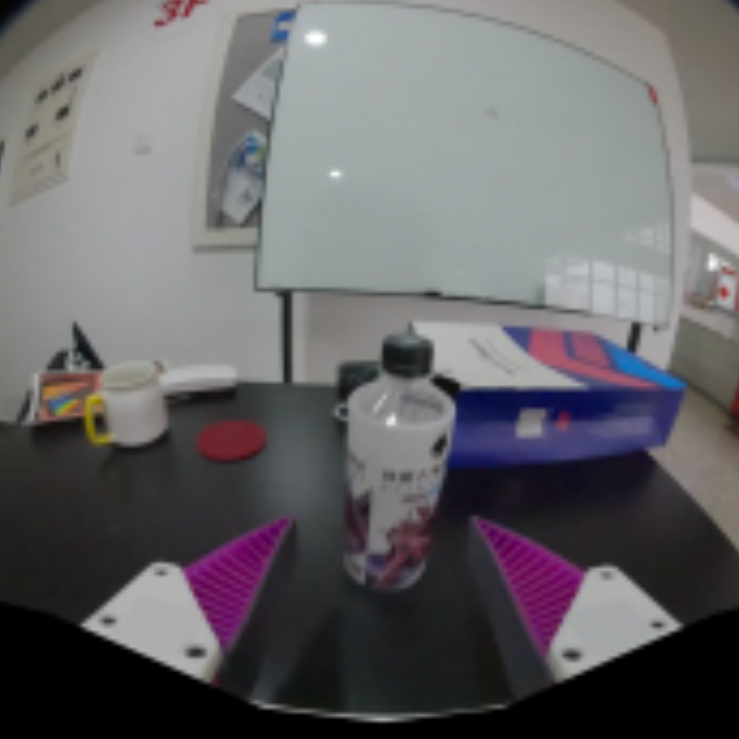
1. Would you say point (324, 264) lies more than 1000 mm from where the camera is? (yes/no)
No.
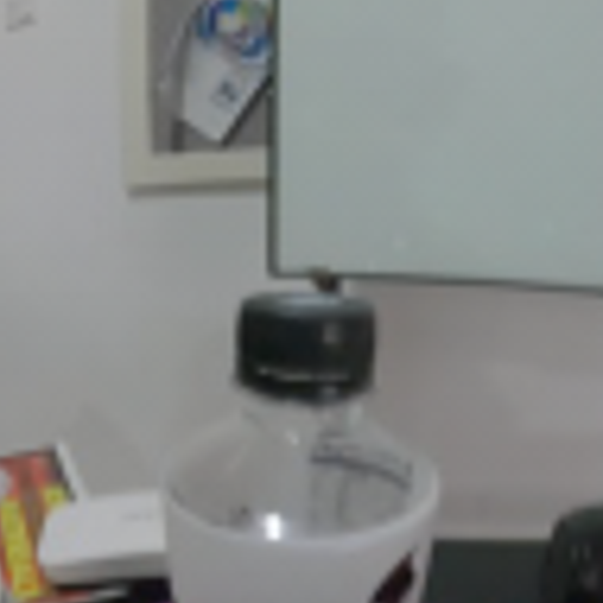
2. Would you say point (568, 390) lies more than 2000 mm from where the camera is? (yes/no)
No.
